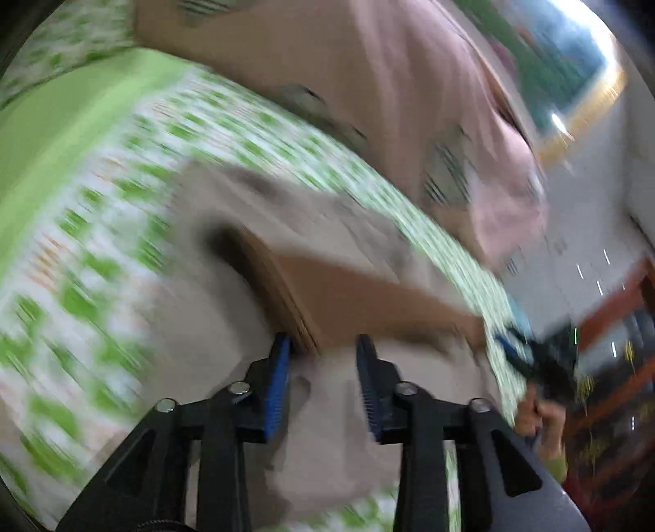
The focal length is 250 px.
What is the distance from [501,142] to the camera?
1.410 feet

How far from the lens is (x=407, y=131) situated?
382 mm

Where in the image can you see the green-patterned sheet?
(102, 254)

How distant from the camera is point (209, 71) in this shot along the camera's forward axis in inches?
10.68

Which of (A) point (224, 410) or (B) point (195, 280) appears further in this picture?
(B) point (195, 280)

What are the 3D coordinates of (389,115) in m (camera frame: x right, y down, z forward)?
(0.113, -0.268, 0.354)

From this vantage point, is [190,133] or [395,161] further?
[395,161]

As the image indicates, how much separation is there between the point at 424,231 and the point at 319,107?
320mm

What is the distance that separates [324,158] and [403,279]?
211 millimetres

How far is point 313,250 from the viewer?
0.23 meters

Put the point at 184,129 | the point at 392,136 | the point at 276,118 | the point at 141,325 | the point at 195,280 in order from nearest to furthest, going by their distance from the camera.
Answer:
the point at 141,325, the point at 195,280, the point at 184,129, the point at 276,118, the point at 392,136

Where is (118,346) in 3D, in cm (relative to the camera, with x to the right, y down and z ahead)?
(-11.1, 3.9, 10.1)

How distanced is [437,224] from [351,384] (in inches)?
20.06

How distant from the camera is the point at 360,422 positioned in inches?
6.34

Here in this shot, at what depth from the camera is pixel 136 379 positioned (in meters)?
0.10

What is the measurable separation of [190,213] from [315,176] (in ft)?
0.64

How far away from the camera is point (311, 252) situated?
222 millimetres

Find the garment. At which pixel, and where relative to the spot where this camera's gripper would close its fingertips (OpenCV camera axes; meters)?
[229,287], offset (-0.061, -0.027, 0.029)

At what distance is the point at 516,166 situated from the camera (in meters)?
0.50
